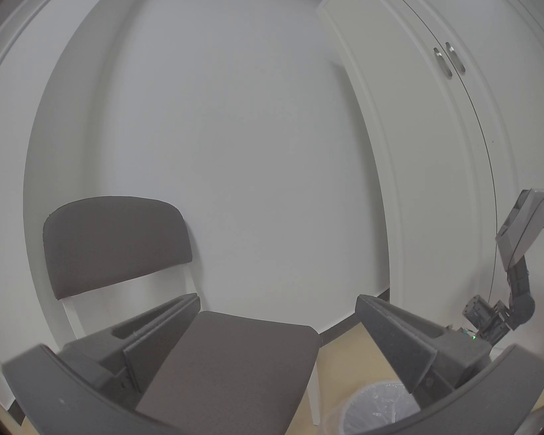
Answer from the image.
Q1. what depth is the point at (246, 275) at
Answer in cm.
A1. It's roughly 60.0 centimetres from the lens.

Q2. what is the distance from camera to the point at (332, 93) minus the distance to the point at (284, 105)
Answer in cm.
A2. Around 11.5 centimetres deeper.

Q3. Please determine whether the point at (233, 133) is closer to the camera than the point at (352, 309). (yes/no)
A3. Yes.

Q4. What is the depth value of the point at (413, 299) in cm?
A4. It's 51.2 centimetres away.

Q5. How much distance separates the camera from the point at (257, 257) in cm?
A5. 61.8 centimetres from the camera.

